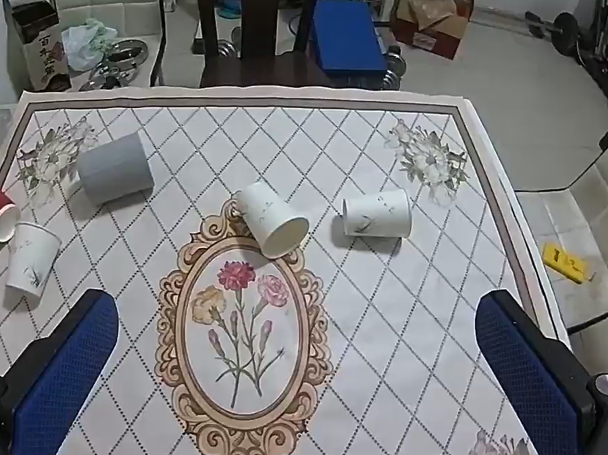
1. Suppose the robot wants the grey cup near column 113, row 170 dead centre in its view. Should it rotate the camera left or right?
left
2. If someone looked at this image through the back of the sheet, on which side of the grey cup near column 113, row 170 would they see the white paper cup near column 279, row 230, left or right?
left
